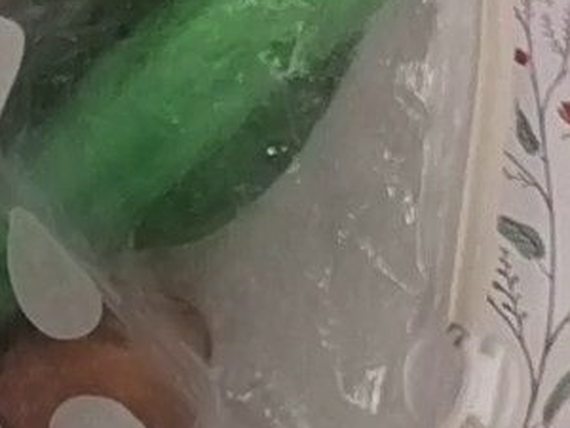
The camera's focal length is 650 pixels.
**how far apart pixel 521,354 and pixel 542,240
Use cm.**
Around 4.3 cm.

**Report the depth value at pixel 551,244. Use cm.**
Around 22.2 cm.

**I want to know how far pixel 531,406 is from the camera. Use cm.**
Around 20.3 cm.

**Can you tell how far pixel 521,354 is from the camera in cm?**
Around 21.0 cm.

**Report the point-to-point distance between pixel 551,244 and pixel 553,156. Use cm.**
Around 3.5 cm.

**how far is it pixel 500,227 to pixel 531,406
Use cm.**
Around 6.5 cm.

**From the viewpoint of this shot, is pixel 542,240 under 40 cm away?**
Yep.

